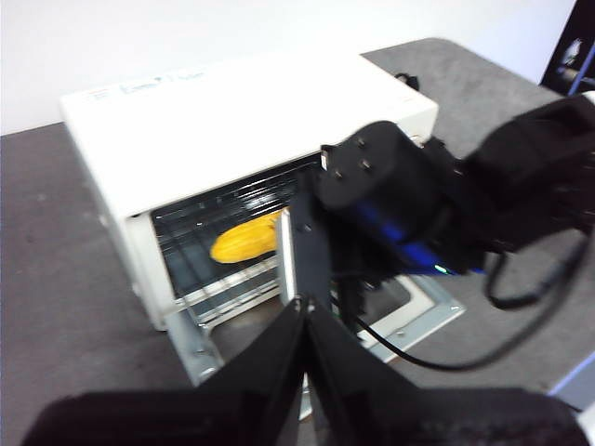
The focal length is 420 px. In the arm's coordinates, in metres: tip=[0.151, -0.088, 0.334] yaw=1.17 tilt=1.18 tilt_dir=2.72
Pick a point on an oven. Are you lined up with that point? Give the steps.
Oven: pixel (233, 111)
Where the gripper would land if it went straight down: below the image
Error right in the image ≈ -0.066 m
Error up in the image ≈ 0.325 m
Image right, in the arm's axes = (cos(yaw), sin(yaw)) = (cos(1.17), sin(1.17)) = (0.390, 0.921)
Image up, in the arm's axes = (-sin(yaw), cos(yaw)) = (-0.921, 0.390)
Move = error right × image right + error up × image up = -0.066 × (0.390, 0.921) + 0.325 × (-0.921, 0.390) = (-0.325, 0.066) m
Goal = tip + move = (0.151, -0.088) + (-0.325, 0.066) = (-0.174, -0.022) m
Distance to move = √((-0.325)² + 0.066²) = 0.332 m
Lined up (within 0.02 m)? 0.332 ≥ 0.02, so no
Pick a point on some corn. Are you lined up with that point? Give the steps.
Corn: pixel (244, 242)
Where the gripper would land if it went straight down: below the image
Error right in the image ≈ -0.053 m
Error up in the image ≈ 0.236 m
Image right, in the arm's axes = (cos(yaw), sin(yaw)) = (cos(1.17), sin(1.17)) = (0.390, 0.921)
Image up, in the arm's axes = (-sin(yaw), cos(yaw)) = (-0.921, 0.390)
Move = error right × image right + error up × image up = -0.053 × (0.390, 0.921) + 0.236 × (-0.921, 0.390) = (-0.238, 0.043) m
Goal = tip + move = (0.151, -0.088) + (-0.238, 0.043) = (-0.087, -0.045) m
Distance to move = √((-0.238)² + 0.043²) = 0.242 m
Lined up (within 0.02 m)? 0.242 ≥ 0.02, so no
